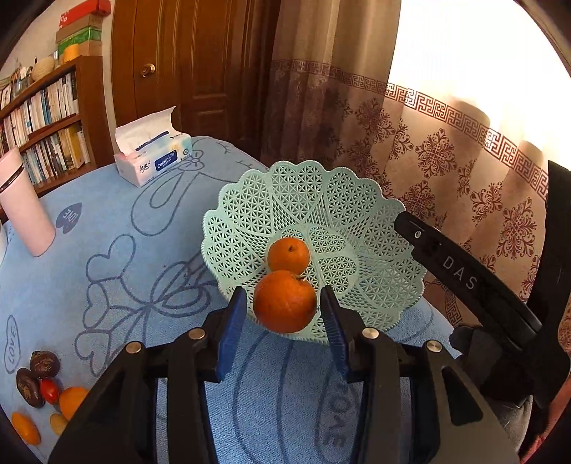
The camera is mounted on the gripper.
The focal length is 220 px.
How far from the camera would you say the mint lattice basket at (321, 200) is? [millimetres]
276 mm
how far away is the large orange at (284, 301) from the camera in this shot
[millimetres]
98 mm
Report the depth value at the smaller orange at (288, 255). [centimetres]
19.5 cm
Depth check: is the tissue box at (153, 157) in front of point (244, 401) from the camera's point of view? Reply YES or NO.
NO
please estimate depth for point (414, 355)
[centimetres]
6.4 cm
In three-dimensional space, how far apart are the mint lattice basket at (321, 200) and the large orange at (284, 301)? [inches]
7.8 in
